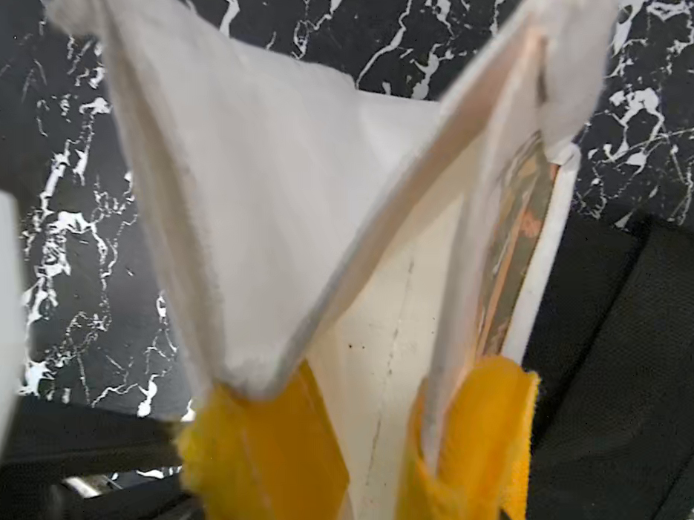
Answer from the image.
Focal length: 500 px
**the depth at point column 18, row 2? I need it in inches. Roughly is fine. Leave out the unit.**
13

**Which sits further from the lens, point column 644, row 31 or point column 122, row 314?**
point column 122, row 314

**What's the range from the camera to point column 643, row 33? I need it in inches. Roughly is fine. Leave out the unit.**
11

**So how far away from us is point column 10, row 61 in this picture? I need it in inches. Roughly is fine. Leave out the unit.**
13

**Give me the range from the camera to point column 102, row 337. I need it in inches. Roughly is fine. Leave out the unit.**
14

